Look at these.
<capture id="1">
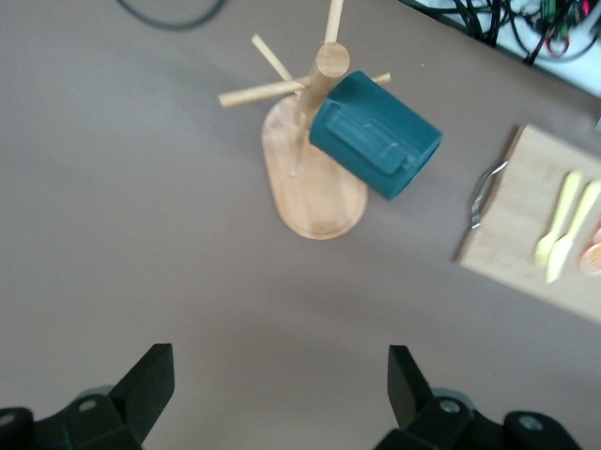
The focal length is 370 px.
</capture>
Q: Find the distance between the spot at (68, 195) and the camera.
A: Roughly 0.523 meters.
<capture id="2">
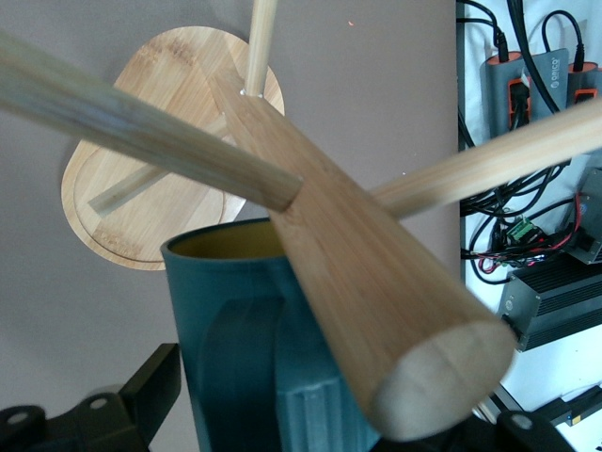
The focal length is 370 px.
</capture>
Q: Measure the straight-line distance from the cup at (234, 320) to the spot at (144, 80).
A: Around 0.235 meters.
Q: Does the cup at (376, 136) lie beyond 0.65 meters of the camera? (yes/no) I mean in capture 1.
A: no
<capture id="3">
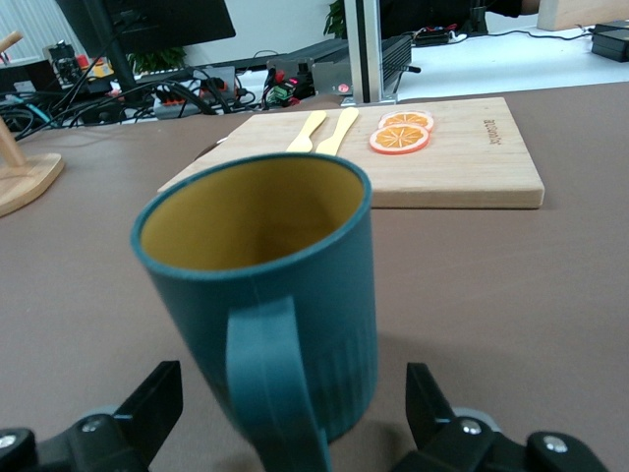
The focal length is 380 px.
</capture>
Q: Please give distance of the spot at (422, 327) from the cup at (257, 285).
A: Looks like 0.126 meters.
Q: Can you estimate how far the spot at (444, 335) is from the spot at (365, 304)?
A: I'd say 0.083 meters.
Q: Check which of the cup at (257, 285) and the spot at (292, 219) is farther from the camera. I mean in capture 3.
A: The spot at (292, 219), by depth.
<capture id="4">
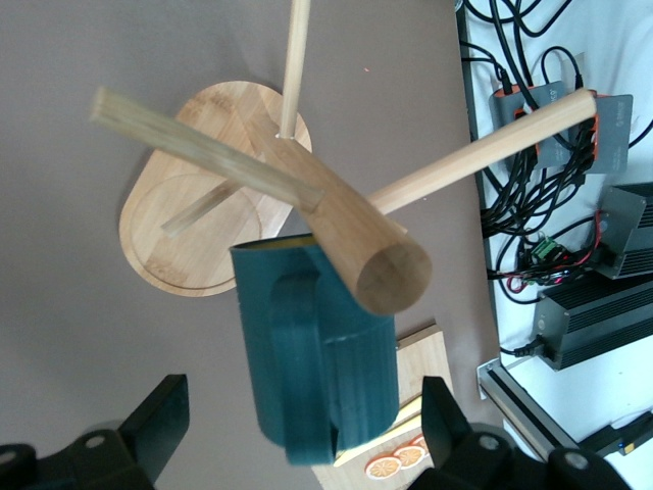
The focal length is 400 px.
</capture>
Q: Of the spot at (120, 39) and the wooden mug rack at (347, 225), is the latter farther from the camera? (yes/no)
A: no
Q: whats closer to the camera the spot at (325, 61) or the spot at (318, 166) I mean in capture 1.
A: The spot at (325, 61), I think.
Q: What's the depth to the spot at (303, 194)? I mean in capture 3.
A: 0.165 meters, roughly.
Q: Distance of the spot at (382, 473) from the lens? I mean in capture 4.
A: Roughly 0.618 meters.
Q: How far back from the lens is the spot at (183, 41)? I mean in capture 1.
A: About 0.508 meters.
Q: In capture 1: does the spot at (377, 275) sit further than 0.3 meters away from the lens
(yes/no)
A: yes
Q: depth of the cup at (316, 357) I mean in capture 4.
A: I'd estimate 0.147 meters.
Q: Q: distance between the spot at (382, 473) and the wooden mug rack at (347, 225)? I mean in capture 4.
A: It's about 0.615 meters.
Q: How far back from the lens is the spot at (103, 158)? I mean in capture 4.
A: Around 0.335 meters.
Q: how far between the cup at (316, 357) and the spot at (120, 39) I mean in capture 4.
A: approx 0.301 meters
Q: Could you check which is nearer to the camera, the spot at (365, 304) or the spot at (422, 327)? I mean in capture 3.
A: The spot at (365, 304), it seems.
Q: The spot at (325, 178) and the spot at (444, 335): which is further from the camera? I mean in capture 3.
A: Farther: the spot at (444, 335)
